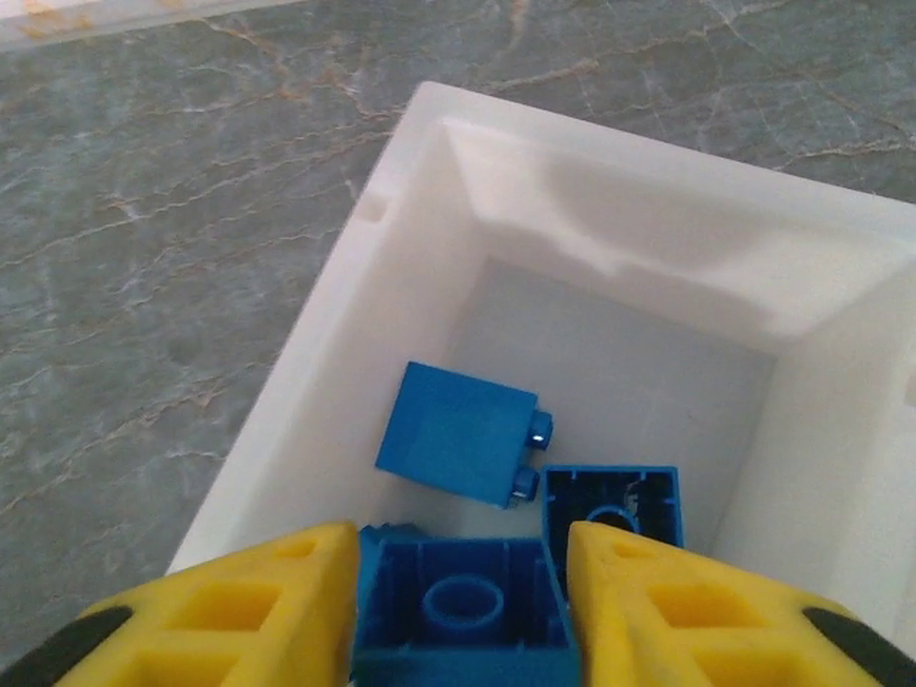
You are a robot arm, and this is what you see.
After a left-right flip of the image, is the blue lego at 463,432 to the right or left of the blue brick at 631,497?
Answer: right
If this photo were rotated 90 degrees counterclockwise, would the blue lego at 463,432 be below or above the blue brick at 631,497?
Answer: below
